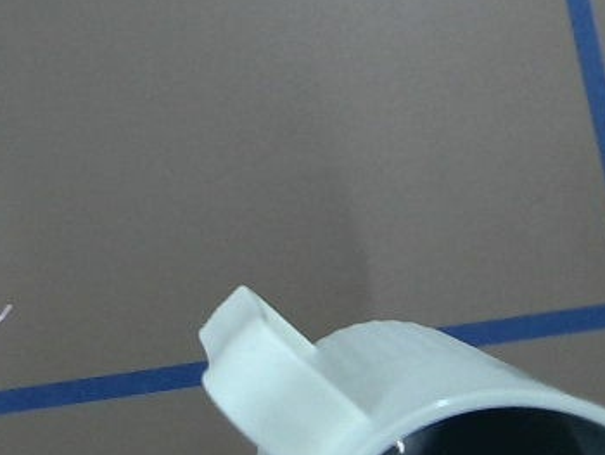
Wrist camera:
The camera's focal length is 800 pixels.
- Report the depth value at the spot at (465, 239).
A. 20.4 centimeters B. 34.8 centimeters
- B.
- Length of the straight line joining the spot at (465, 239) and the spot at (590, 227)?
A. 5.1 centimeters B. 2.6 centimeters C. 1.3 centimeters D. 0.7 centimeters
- A.
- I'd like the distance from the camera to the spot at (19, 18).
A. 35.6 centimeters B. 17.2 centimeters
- A.
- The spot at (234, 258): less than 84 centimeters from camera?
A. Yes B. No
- A.
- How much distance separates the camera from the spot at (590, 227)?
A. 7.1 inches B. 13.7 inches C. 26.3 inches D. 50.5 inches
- B.
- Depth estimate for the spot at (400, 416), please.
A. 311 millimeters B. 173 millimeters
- B.
